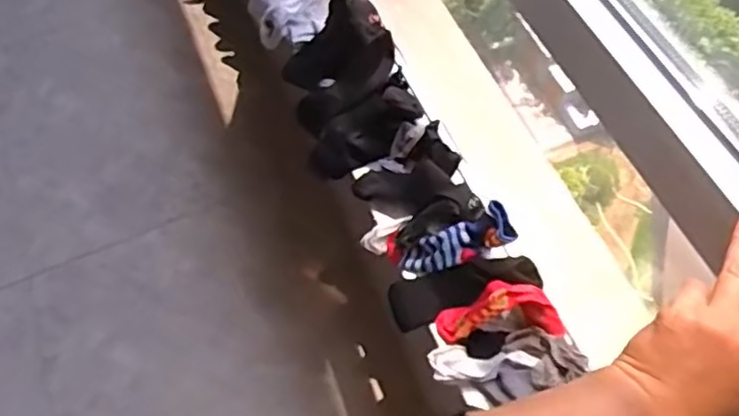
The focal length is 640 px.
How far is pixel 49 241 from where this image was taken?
1596 mm

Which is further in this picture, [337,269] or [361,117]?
[337,269]

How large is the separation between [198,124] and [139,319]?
54.2cm

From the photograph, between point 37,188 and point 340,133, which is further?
point 37,188

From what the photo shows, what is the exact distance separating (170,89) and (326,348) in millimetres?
879

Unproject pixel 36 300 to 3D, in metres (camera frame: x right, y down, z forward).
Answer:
(-0.797, 0.222, 1.539)

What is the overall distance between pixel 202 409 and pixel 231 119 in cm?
76.5

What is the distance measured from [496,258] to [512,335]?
4.86 inches

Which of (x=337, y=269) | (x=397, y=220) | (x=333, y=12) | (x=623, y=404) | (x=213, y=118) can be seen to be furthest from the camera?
(x=213, y=118)

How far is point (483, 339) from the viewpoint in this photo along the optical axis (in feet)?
3.130

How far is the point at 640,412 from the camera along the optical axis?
0.385 meters

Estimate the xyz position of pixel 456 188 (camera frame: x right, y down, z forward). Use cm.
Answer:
(14.1, -3.1, 103.5)

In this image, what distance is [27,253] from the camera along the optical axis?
5.179 ft

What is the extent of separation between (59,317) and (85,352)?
0.366 feet

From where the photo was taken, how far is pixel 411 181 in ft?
3.569

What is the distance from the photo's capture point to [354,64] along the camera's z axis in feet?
3.808

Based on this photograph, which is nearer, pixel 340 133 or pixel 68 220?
pixel 340 133

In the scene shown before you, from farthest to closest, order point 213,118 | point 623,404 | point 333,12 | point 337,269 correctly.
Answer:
point 213,118 > point 337,269 > point 333,12 > point 623,404

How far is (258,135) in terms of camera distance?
5.766ft

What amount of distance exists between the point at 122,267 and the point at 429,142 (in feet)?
2.979

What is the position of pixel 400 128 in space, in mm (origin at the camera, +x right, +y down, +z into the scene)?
(53, -138, 1115)

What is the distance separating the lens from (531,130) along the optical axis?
1.286m

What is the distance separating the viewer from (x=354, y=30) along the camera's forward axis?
114.3 centimetres
